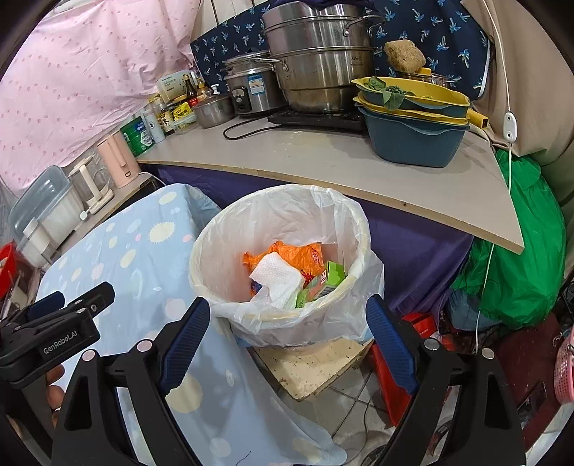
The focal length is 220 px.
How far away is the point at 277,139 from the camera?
1.725 ft

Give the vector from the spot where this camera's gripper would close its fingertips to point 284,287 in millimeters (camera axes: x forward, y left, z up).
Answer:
(215, 7, -36)

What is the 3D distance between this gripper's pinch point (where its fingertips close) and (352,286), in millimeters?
120

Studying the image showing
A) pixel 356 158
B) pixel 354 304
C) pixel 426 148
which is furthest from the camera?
pixel 356 158

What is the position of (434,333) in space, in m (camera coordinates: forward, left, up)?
(0.590, -0.499, -0.315)

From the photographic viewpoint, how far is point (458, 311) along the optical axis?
0.501m

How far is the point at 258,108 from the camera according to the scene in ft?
2.259

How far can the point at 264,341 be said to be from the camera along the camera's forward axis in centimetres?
27.2

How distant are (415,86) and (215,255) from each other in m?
0.551

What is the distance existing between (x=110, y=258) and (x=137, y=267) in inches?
4.74

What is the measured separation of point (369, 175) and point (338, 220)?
100mm

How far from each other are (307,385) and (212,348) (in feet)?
0.800

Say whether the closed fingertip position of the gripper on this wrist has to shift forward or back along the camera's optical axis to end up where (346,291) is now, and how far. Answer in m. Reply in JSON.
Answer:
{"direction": "forward", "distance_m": 0.094}

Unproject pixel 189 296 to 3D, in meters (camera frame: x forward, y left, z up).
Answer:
(0.291, 0.141, -0.079)

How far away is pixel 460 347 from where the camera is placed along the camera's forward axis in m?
0.608

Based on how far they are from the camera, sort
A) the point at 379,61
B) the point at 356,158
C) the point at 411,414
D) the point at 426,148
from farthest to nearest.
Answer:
the point at 379,61 → the point at 356,158 → the point at 426,148 → the point at 411,414

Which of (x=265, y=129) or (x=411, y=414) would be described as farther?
(x=265, y=129)

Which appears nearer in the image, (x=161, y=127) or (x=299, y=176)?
(x=299, y=176)

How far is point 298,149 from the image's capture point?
45.4 cm

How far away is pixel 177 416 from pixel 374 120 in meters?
0.508

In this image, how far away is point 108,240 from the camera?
418 mm

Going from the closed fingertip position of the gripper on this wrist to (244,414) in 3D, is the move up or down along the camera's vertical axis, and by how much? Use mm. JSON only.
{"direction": "down", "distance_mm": 144}

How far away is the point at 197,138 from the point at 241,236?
1.823 ft

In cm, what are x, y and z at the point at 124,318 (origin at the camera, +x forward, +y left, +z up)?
(26.8, 26.2, -12.4)

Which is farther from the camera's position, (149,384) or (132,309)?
(132,309)

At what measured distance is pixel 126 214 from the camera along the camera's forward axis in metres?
0.488

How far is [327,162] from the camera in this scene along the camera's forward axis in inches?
15.56
